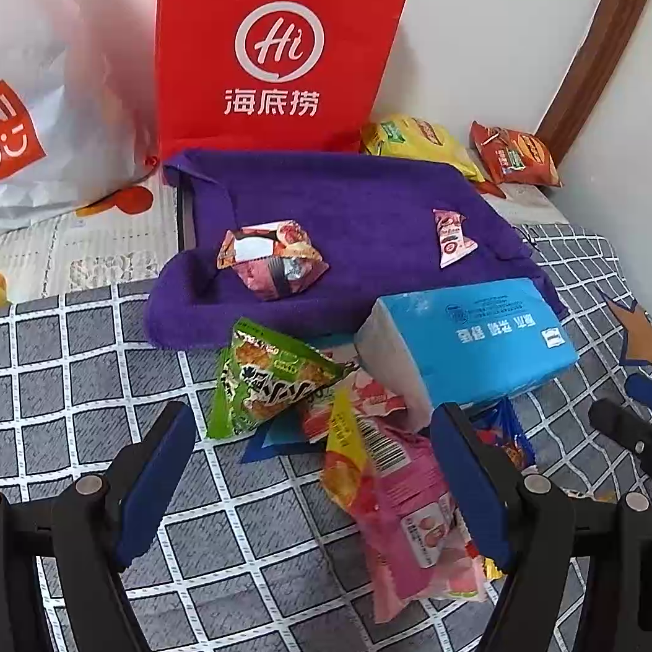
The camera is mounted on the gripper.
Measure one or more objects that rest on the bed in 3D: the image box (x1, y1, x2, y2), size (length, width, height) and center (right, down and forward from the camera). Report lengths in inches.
green snack bag: [207, 318, 344, 438]; [2.7, 1.5, 2.6]; [-1.2, 1.5, 8.2] in

